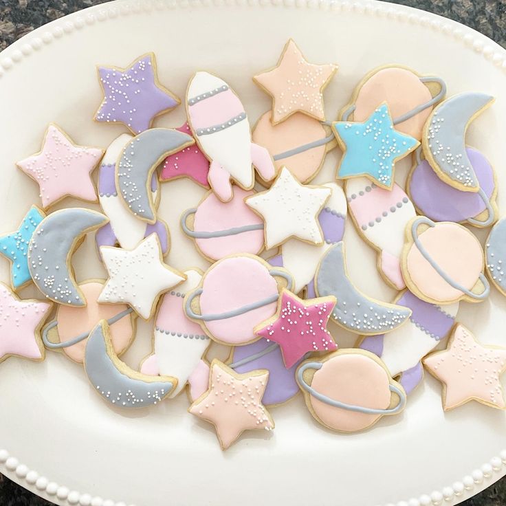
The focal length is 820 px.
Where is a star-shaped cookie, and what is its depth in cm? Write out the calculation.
Pixel: (234, 403)
Opposite edges: (222, 362), (238, 437)
Span in pixels = √((238 − 222)² + (437 − 362)²) = 77 px
Physical span ≈ 5.6 cm
Distance from the camera = focal length × physical span / span in pixels = 820 × 5.6 / 77 = 59.6 cm
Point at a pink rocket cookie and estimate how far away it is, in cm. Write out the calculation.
Pixel: (381, 223)
Opposite edges: (364, 177), (401, 289)
Span in pixels = √((401 − 364)² + (289 − 177)²) = 118 px
Physical span ≈ 8.7 cm
Distance from the camera = focal length × physical span / span in pixels = 820 × 8.7 / 118 = 60.5 cm
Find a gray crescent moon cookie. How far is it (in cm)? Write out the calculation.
Pixel: (60, 252)
Opposite edges: (49, 298), (71, 207)
Span in pixels = √((71 − 49)² + (298 − 207)²) = 94 px
Physical span ≈ 6.8 cm
Distance from the camera = focal length × physical span / span in pixels = 820 × 6.8 / 94 = 59.3 cm
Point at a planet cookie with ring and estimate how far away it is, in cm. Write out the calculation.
Pixel: (348, 390)
Opposite edges: (296, 377), (405, 401)
Span in pixels = √((405 − 296)² + (401 − 377)²) = 112 px
Physical span ≈ 8.1 cm
Distance from the camera = focal length × physical span / span in pixels = 820 × 8.1 / 112 = 59.3 cm
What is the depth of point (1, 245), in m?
0.60
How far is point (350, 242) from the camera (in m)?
0.61
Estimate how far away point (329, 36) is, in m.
0.60
